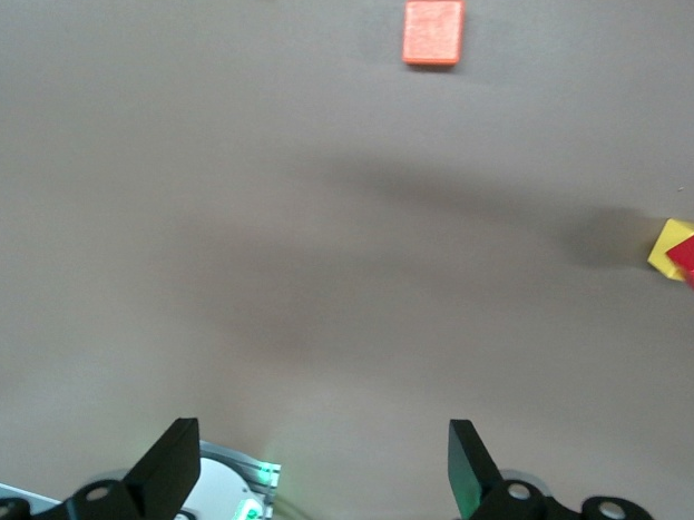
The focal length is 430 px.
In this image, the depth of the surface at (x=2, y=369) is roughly 0.719m.
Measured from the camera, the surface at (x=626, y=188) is 0.439m away.
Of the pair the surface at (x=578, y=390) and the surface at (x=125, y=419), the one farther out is the surface at (x=125, y=419).
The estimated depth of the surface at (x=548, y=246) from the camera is 0.475m.
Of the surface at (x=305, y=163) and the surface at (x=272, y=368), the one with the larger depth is the surface at (x=272, y=368).
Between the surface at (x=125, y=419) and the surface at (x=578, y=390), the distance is 0.690m.
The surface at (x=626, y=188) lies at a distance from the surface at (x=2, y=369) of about 0.943m.
